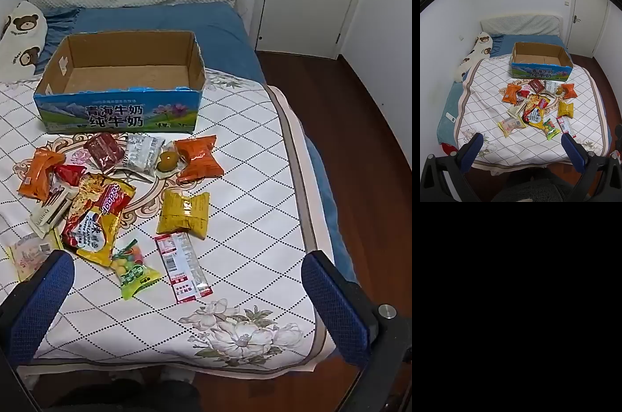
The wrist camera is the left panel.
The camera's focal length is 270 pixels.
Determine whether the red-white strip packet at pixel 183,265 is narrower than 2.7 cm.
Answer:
No
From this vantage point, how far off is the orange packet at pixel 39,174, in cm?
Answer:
47.1
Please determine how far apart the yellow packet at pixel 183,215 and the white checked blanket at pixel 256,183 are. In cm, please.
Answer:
15.7
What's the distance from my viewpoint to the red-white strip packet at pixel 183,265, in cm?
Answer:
43.6
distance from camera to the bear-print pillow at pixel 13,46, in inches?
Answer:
48.6
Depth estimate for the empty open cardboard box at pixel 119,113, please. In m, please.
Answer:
0.498
